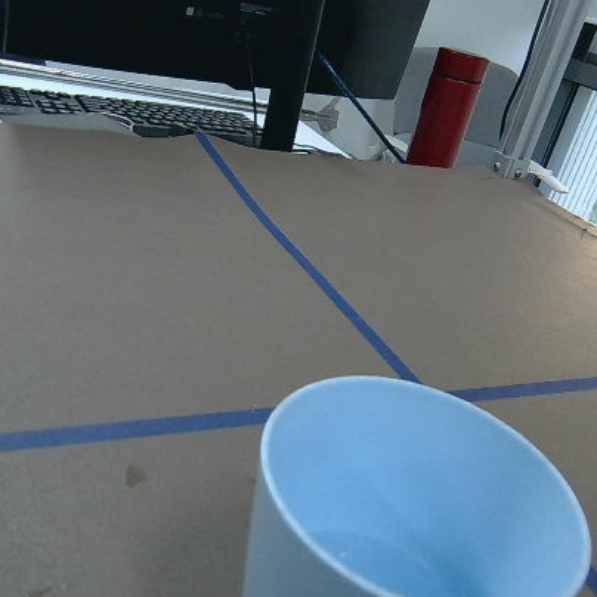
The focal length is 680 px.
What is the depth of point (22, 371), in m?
0.291
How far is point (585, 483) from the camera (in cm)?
31.4
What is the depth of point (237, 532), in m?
0.241
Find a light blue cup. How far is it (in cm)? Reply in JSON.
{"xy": [415, 528], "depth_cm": 20.1}
